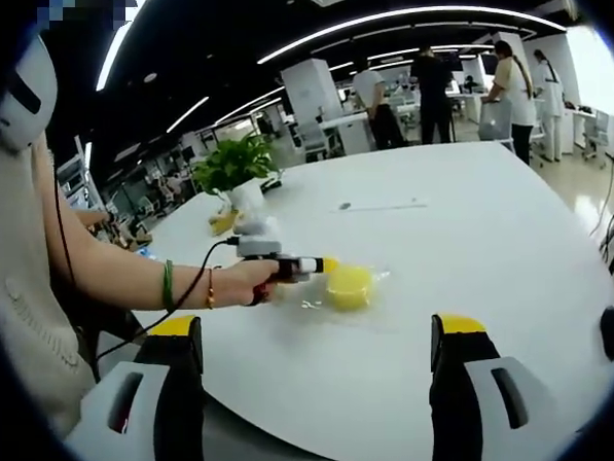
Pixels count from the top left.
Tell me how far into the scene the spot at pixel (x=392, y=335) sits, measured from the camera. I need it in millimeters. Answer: 274 millimeters
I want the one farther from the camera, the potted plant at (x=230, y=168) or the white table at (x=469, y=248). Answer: the potted plant
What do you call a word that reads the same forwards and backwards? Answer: It is called a palindrome.
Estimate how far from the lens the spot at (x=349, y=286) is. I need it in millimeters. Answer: 343 millimeters
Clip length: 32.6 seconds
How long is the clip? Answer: The clip is 32.6 seconds long.
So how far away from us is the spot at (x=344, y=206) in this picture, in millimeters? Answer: 666 millimeters
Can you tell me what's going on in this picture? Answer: In an open office, a person reaches across a white table with a hand-held device toward a round yellow object in clear plastic, while other people stand in the background.
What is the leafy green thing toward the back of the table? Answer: It is a potted plant in a white pot.
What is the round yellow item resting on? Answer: The white table
